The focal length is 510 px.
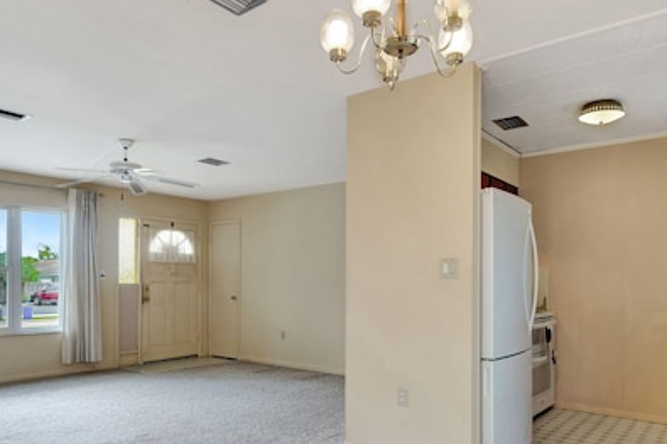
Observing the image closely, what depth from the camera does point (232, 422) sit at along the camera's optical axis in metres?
4.23

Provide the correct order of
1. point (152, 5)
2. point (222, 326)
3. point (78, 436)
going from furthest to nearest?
point (222, 326)
point (78, 436)
point (152, 5)

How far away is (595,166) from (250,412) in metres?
3.88

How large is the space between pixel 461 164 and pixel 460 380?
129 cm

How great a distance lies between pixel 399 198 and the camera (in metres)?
3.36

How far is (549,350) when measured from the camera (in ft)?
14.6

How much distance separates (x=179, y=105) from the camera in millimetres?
3980

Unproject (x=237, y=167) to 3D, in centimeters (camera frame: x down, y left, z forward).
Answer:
(-61, 112, 610)

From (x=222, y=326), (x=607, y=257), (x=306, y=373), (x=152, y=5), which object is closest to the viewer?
(x=152, y=5)

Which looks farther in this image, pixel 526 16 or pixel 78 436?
pixel 78 436

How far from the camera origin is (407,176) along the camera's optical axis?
3.32 m

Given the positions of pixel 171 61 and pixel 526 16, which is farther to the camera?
pixel 171 61

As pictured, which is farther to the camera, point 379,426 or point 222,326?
point 222,326

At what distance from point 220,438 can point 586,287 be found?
3.46 meters

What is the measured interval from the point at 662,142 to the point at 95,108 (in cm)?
466

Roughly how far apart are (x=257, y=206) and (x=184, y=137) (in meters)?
3.02

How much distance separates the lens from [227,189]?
750 cm

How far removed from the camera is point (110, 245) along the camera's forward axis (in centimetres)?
711

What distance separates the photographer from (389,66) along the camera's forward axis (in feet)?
5.95

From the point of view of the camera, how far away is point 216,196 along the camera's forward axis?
8.11 m

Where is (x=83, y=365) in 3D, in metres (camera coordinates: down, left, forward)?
(1.89, 3.26, 6.70)

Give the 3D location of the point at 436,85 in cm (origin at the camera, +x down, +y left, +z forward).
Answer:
(-84, -64, 325)

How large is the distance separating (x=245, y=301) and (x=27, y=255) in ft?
9.58
